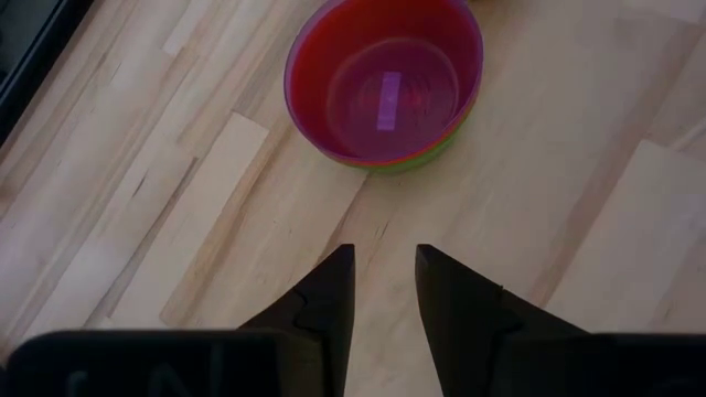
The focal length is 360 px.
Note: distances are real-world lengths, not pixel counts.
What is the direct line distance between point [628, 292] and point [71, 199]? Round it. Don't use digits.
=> eighteen inches
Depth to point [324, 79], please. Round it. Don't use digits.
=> ten inches
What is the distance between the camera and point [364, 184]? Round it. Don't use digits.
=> ten inches
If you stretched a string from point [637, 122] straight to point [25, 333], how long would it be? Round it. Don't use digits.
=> twenty inches
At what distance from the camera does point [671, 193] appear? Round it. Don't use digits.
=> eight inches
